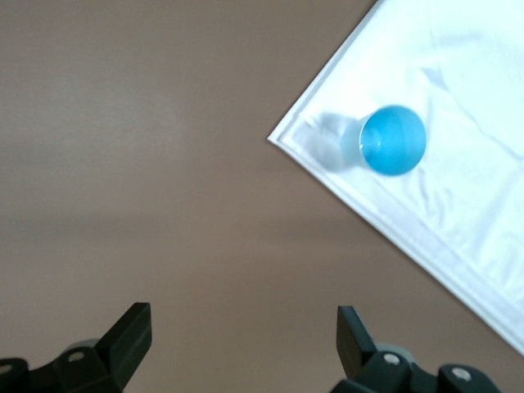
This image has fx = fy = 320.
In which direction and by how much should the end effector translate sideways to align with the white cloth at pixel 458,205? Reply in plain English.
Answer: Measured sideways from the fingers, the position of the white cloth at pixel 458,205 is 28.3 centimeters to the right.
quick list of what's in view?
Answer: blue cup, white cloth, brown surface, black gripper fingers
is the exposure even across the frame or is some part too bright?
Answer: The upper right is very bright and looks a bit washed out, while the rest is evenly lit.
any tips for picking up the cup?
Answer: Grip it gently around the sides so it doesn't get squashed or tipped over.
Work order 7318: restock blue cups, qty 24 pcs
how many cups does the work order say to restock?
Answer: 24 pcs
